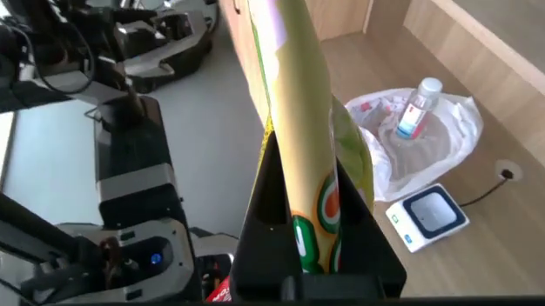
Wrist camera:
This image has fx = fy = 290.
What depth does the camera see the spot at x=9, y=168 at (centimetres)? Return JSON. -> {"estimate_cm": 144}
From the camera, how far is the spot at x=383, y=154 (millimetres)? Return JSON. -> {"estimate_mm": 606}
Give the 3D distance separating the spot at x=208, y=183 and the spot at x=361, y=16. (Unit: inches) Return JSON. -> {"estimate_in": 41}
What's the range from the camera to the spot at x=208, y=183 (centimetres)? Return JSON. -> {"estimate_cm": 149}
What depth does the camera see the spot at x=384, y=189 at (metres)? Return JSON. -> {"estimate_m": 0.59}
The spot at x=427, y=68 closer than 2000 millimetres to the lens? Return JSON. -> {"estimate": true}
